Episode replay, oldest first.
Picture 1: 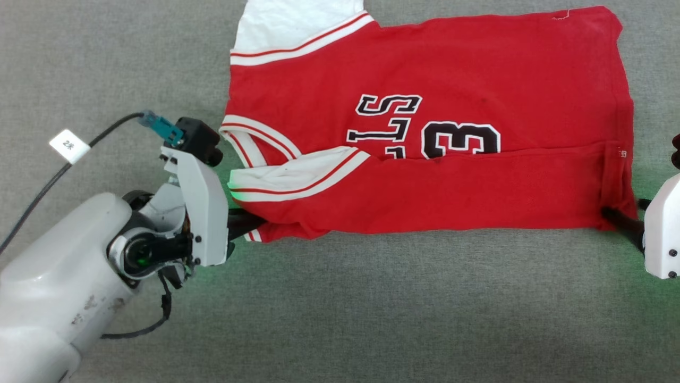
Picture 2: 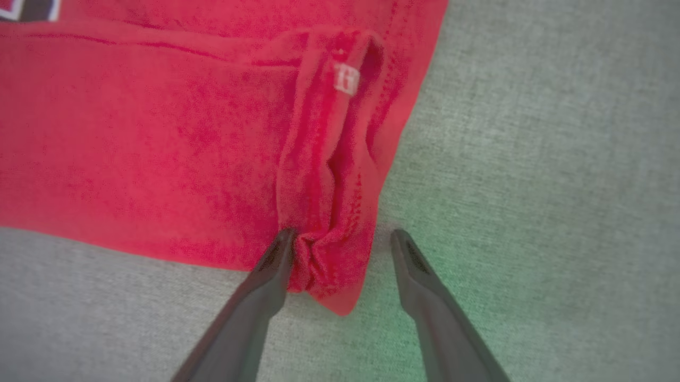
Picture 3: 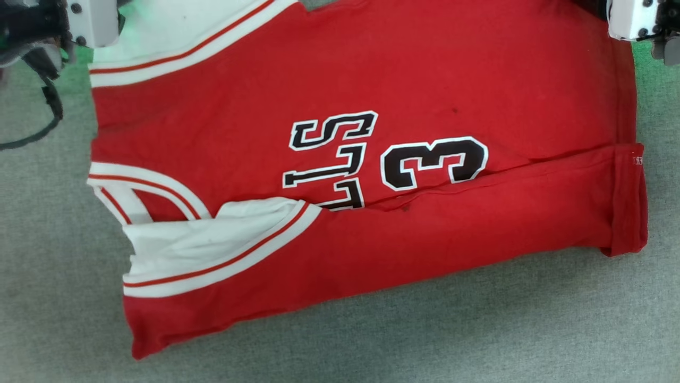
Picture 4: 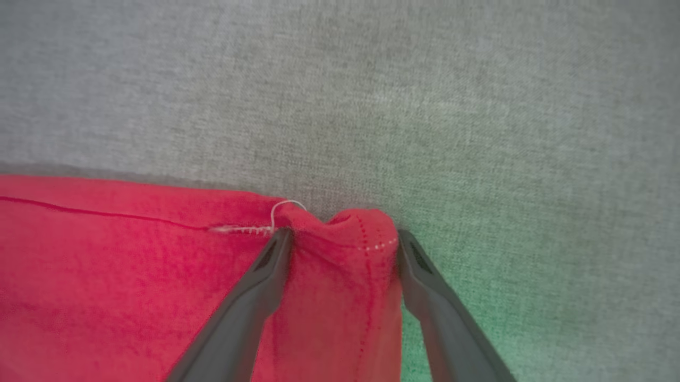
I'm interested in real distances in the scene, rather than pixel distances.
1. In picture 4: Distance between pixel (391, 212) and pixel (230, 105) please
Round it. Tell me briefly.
It's about 8 cm.
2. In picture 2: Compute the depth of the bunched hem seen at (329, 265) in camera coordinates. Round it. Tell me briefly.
It's about 10 cm away.
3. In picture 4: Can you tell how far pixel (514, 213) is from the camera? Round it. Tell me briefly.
That's 10 cm.
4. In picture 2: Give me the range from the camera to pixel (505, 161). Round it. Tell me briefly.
Its depth is about 10 cm.
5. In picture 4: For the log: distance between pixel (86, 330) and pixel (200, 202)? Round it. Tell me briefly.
It's about 7 cm.
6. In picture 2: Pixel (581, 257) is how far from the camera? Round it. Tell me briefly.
It's about 10 cm away.
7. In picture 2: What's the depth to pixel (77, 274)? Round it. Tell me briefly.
11 cm.
